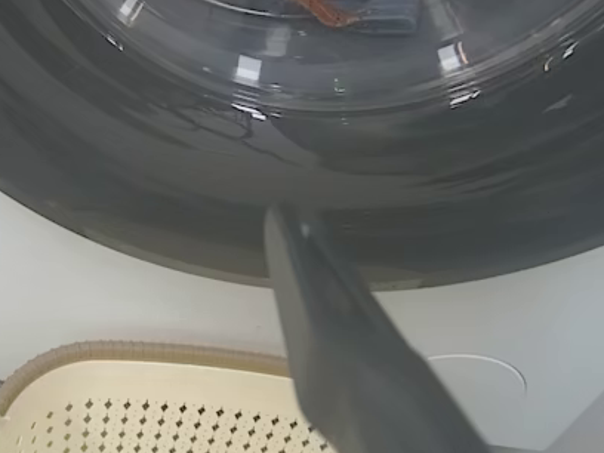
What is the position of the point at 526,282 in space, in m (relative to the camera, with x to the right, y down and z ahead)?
(0.129, 0.030, 0.480)

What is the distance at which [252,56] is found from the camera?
0.359 meters

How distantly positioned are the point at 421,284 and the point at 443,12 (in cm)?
14.0

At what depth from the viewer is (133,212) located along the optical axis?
0.360m

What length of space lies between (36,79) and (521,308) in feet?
1.100

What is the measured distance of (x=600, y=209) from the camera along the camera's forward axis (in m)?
0.371

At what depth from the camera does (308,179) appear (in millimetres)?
362

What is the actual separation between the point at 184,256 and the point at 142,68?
104 millimetres

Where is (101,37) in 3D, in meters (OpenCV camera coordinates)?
(-0.091, -0.086, 0.322)

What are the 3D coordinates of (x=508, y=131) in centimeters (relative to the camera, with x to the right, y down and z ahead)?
(9.3, -4.5, 35.7)

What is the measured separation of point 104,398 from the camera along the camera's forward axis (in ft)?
1.531

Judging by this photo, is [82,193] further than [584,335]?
No

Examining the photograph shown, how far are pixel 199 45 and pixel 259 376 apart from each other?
21.8 cm

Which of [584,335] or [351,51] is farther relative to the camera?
[584,335]

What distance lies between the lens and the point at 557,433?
0.617 meters

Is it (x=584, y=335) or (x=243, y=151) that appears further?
(x=584, y=335)

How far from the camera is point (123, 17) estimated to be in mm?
335

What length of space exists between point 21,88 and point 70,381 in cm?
21.0

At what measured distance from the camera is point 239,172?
355 mm

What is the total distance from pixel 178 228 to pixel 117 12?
0.113m

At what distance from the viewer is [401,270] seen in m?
0.394
